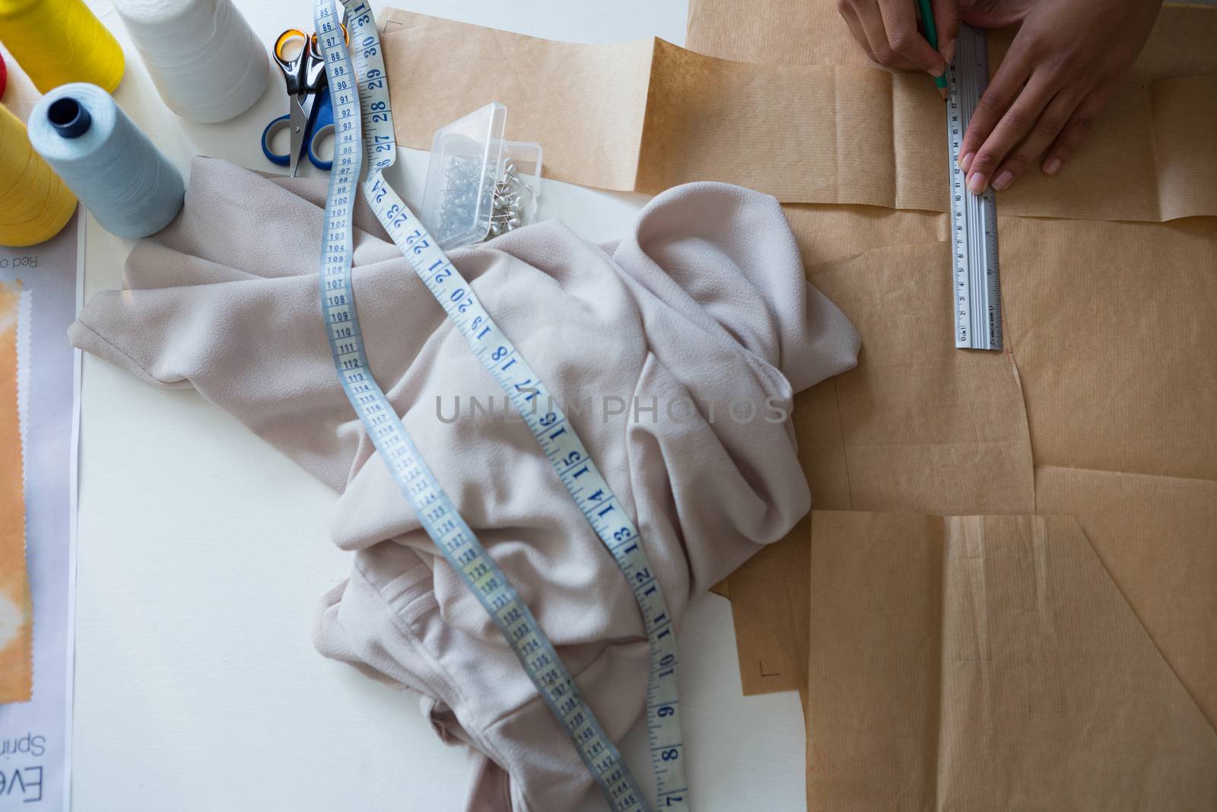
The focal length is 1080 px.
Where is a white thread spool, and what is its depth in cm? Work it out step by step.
Position in the image: (106, 160)
Opposite edges: (46, 95), (167, 224)
Apparent size = √((167 − 46)² + (224 − 95)²) = 177 px
True size ≈ 10.0 cm
Distance from the camera = focal length × true size ÷ apparent size = 1080 × 10.0 ÷ 177 = 61.0 cm
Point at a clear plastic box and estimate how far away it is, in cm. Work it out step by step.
Position in the image: (478, 180)
Opposite edges: (453, 247), (506, 109)
Apparent size = √((506 − 453)² + (247 − 109)²) = 148 px
True size ≈ 9.4 cm
Distance from the camera = focal length × true size ÷ apparent size = 1080 × 9.4 ÷ 148 = 68.6 cm
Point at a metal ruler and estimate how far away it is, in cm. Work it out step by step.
Position in the image: (971, 206)
Opposite edges: (964, 23), (979, 347)
Apparent size = √((979 − 964)² + (347 − 23)²) = 324 px
True size ≈ 20.5 cm
Distance from the camera = focal length × true size ÷ apparent size = 1080 × 20.5 ÷ 324 = 68.3 cm
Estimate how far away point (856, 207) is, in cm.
69.3
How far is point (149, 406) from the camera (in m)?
0.66
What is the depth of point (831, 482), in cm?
64.6
